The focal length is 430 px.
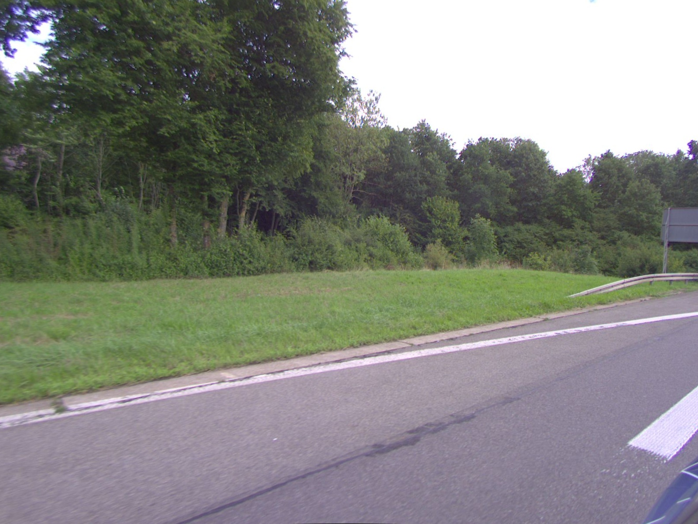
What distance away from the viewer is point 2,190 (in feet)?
107

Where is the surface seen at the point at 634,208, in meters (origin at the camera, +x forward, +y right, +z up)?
(52.20, 34.41, 6.23)

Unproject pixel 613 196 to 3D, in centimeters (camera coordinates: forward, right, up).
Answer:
(5901, 3596, 858)

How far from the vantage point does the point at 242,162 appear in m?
16.6

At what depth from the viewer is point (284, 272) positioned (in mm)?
16397

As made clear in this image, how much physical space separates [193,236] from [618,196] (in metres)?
60.0

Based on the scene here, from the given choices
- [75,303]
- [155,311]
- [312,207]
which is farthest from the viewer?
[312,207]

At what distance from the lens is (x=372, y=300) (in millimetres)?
11383

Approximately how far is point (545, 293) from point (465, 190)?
5314cm

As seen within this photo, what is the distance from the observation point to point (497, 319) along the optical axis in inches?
387

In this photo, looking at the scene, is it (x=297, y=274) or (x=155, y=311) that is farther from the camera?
(x=297, y=274)

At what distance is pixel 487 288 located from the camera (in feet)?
49.7

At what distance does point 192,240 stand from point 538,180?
165ft

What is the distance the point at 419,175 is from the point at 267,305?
5122 centimetres

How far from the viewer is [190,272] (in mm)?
15033

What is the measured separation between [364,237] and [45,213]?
24.8 meters

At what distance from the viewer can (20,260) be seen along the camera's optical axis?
12.9m

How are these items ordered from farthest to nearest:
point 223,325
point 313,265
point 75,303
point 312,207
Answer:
point 312,207
point 313,265
point 75,303
point 223,325

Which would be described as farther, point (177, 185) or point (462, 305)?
point (177, 185)

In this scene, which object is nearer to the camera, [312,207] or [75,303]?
[75,303]

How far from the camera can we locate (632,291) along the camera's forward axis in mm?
16173

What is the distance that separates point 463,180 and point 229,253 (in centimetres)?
4371

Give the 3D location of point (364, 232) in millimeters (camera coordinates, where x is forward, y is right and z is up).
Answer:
(21137, 758, 1386)
